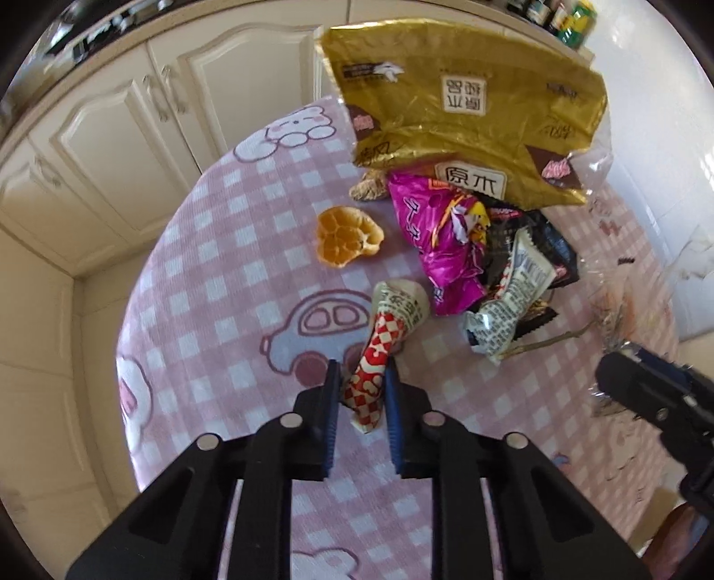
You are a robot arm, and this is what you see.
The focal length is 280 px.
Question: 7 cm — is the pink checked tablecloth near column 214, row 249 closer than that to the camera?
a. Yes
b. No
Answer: b. No

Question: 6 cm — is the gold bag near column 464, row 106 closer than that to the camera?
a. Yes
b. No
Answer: b. No

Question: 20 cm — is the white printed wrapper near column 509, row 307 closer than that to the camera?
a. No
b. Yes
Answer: b. Yes

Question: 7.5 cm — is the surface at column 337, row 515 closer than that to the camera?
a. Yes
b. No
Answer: b. No

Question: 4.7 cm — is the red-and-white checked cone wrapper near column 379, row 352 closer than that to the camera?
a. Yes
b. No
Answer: b. No

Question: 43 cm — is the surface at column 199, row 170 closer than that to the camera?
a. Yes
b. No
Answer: b. No

